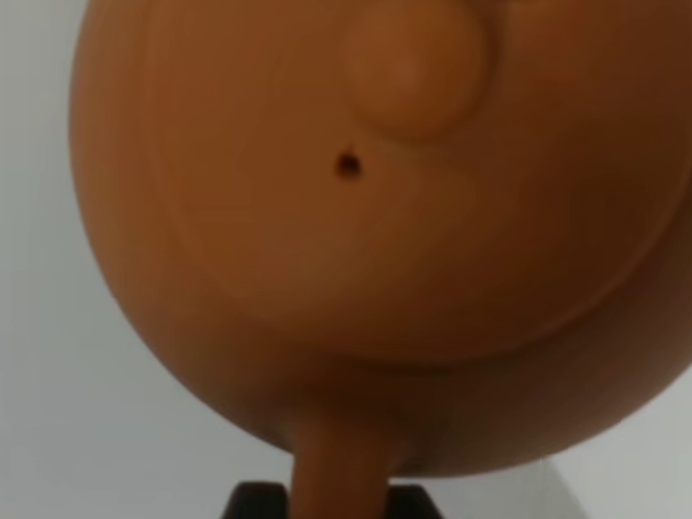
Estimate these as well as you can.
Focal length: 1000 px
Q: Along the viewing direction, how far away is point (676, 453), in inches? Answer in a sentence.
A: The depth at point (676, 453) is 10.0 inches.
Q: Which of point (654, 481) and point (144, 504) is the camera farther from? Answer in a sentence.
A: Seen from the camera, of point (654, 481) and point (144, 504) the further one is point (144, 504).
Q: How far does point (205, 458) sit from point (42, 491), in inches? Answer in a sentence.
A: The vector from point (42, 491) to point (205, 458) has a length of 2.1 inches.
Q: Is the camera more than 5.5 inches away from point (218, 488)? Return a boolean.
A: true
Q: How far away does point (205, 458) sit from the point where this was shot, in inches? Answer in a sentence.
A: Point (205, 458) sits 12.9 inches from the camera.
